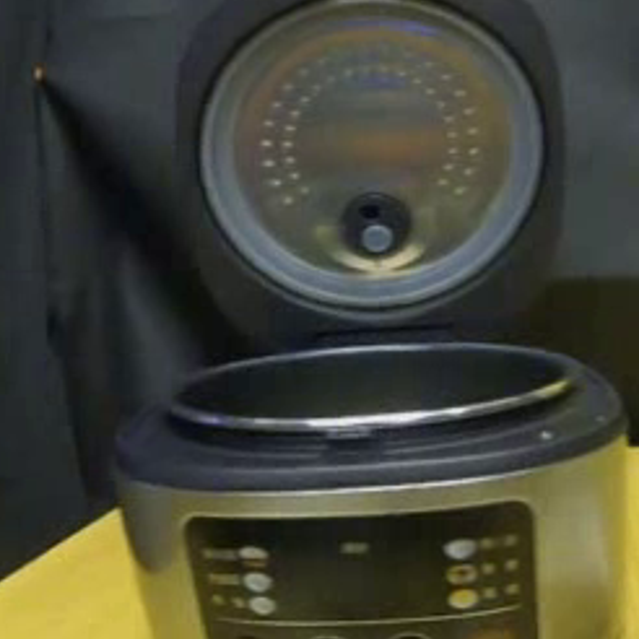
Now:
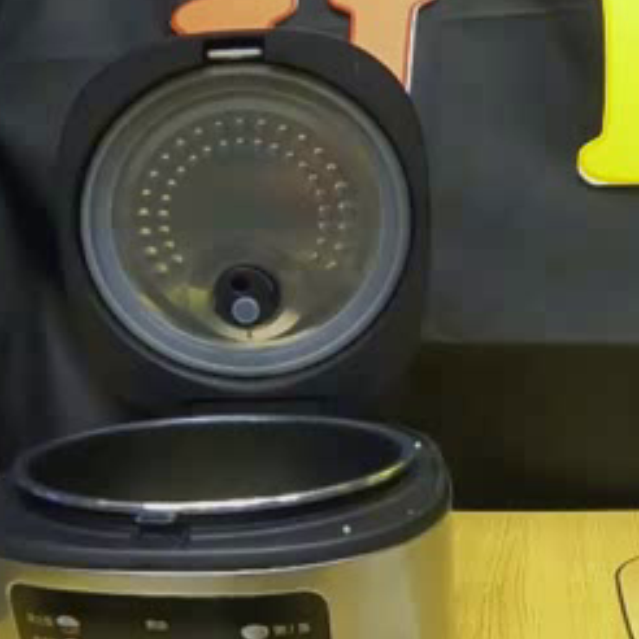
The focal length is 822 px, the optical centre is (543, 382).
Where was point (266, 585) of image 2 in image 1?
[472, 496]
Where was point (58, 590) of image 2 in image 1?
[240, 519]
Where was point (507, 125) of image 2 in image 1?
[594, 65]
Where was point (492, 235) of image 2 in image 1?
[588, 171]
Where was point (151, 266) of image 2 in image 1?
[276, 199]
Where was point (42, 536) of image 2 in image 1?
[217, 463]
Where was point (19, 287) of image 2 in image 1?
[96, 248]
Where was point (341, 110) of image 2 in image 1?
[469, 35]
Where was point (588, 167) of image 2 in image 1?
out of view
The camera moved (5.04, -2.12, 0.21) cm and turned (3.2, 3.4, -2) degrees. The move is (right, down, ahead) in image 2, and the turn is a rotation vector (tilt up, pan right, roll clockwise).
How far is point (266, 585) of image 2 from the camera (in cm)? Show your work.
In image 1: (472, 496)
Lens distortion: too large to triangulate
Depth ≈ 24.5 cm
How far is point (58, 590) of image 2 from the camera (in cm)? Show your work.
In image 1: (240, 519)
Lens distortion: too large to triangulate
Depth ≈ 23.1 cm
